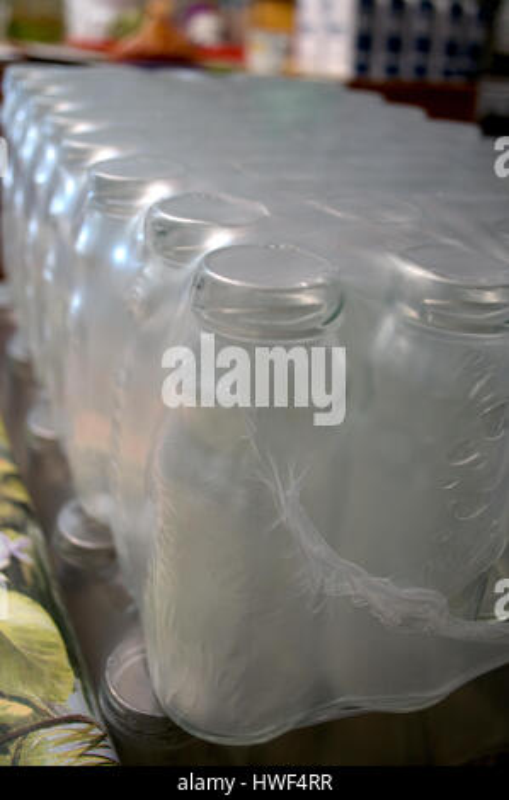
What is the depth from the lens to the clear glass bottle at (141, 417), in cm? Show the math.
Edge pixels: (257, 202), (126, 587)
Real span across the line of sight ≈ 25.9 cm
Apparent span = √((257 - 126)² + (587 - 202)²) = 407 px
Focal length ≈ 800 px
Depth = focal length × real span / apparent span = 800 × 25.9 / 407 = 50.9 cm
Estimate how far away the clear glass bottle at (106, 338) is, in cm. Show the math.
Edge pixels: (162, 160), (85, 512)
Real span across the line of sight ≈ 27.1 cm
Apparent span = √((162 - 85)² + (512 - 160)²) = 360 px
Depth = focal length × real span / apparent span = 800 × 27.1 / 360 = 60.2 cm
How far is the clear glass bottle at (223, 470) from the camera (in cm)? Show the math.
Edge pixels: (263, 247), (226, 743)
Real span across the line of sight ≈ 25.5 cm
Apparent span = √((263 - 226)² + (743 - 247)²) = 497 px
Depth = focal length × real span / apparent span = 800 × 25.5 / 497 = 41.0 cm
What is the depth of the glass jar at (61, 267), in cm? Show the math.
Edge pixels: (140, 133), (51, 410)
Real span across the line of sight ≈ 25.8 cm
Apparent span = √((140 - 51)² + (410 - 133)²) = 291 px
Depth = focal length × real span / apparent span = 800 × 25.8 / 291 = 70.9 cm
